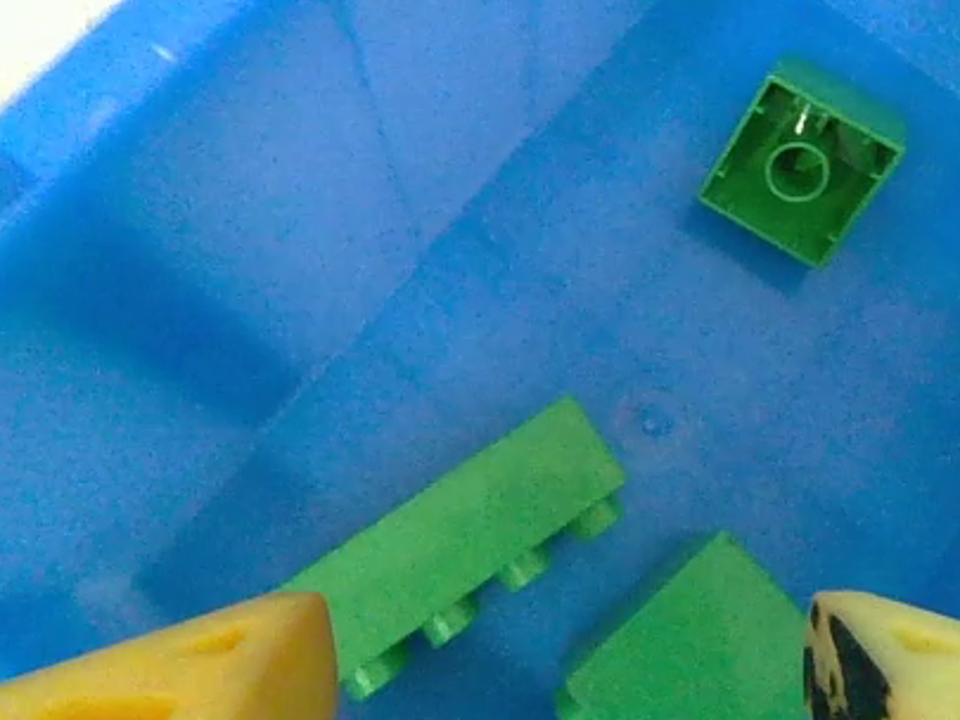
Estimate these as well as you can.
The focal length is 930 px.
(1) How should the green lego @ (816, 145) be displaced, using the camera's left/right, up/down and forward/back directions, so that it sits where the green brick @ (690, 690) is?
Solution: left: 3.2 cm, down: 9.8 cm and back: 3.9 cm
(2) Looking at this image, is the green lego @ (816, 145) too wide for a gripper whose fingers open to 7 cm? (yes/no)
Solution: no
